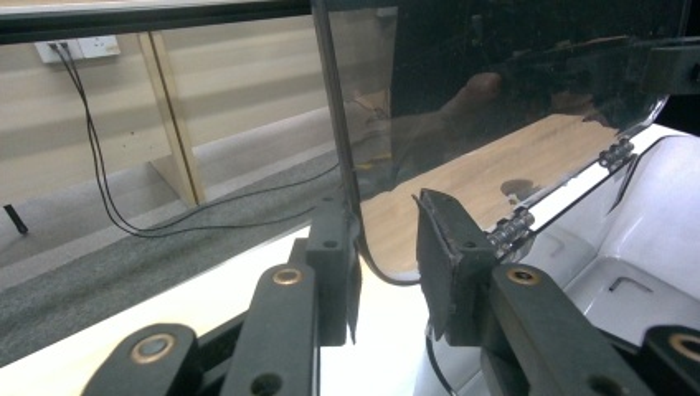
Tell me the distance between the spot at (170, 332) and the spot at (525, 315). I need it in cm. 5.8 cm
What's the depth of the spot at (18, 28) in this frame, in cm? 58.2 cm
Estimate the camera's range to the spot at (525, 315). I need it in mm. 58 mm
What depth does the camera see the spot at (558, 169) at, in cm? 18.3 cm
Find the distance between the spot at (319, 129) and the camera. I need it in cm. 194.8 cm
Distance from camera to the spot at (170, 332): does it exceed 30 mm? yes
